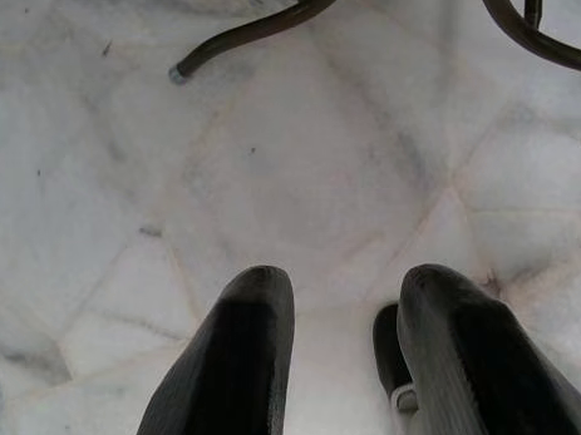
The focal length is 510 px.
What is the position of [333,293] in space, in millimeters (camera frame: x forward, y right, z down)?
(674, 57, 103)

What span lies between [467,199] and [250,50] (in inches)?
14.70

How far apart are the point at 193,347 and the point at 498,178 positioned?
0.67 meters

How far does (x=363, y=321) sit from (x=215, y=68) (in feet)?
1.38

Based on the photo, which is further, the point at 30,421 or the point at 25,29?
the point at 25,29

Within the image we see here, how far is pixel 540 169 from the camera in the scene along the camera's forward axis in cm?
66.1

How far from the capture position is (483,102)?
68.7cm

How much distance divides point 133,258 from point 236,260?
15.0cm

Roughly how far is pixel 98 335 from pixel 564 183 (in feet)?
2.19

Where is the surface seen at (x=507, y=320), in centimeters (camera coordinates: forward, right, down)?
(6.9, 3.0, 1.4)

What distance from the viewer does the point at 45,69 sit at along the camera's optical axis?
2.673ft

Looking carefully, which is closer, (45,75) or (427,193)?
(427,193)

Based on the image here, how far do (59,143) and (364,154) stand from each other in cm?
45.5

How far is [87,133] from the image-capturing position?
0.78 metres

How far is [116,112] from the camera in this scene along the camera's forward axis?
773mm

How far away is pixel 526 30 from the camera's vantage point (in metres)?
0.53

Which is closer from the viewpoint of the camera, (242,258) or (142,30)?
(242,258)

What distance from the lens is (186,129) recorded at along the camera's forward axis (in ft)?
2.46

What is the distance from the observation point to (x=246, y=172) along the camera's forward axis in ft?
2.37

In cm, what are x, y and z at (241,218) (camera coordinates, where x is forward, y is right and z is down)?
(71.3, -6.7, 0.3)

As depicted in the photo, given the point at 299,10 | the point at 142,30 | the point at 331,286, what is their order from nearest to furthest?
1. the point at 299,10
2. the point at 331,286
3. the point at 142,30

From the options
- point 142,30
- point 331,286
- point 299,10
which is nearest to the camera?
point 299,10

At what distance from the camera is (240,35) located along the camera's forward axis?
645mm
